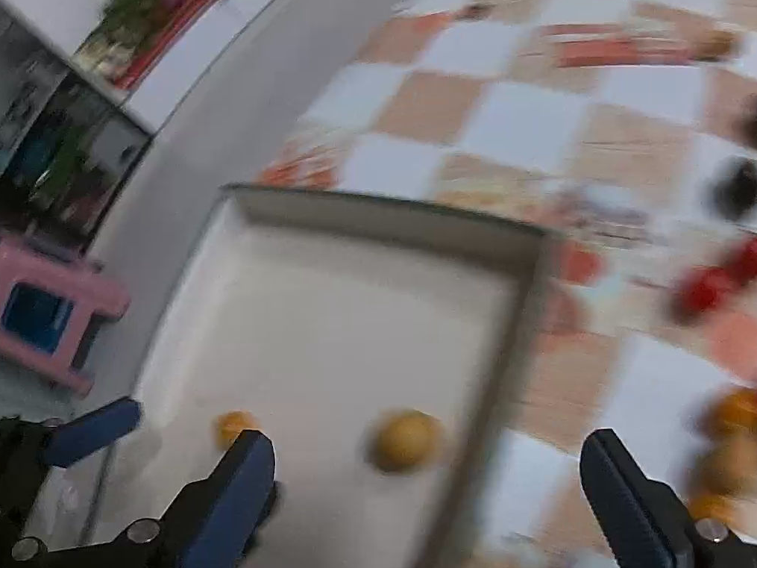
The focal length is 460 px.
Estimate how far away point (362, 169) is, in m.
0.28
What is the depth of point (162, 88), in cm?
133.0
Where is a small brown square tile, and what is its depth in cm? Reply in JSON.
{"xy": [430, 107], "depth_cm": 27.9}
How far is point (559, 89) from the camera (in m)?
0.25
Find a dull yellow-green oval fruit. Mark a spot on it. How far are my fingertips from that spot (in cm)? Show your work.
Where the fingertips would meet: at (430, 443), depth ≈ 12.9 cm
Dull yellow-green oval fruit: at (409, 437), depth ≈ 18.7 cm
Ahead = object depth - fingertip depth = 18.7 - 12.9 = 5.8 cm
Right of the fingertips ≈ -0.8 cm
Down from the fingertips ≈ 1.4 cm
Distance = √(ahead² + right² + down²) = √(5.8² + (-0.8)² + 1.4²) = 6.0 cm
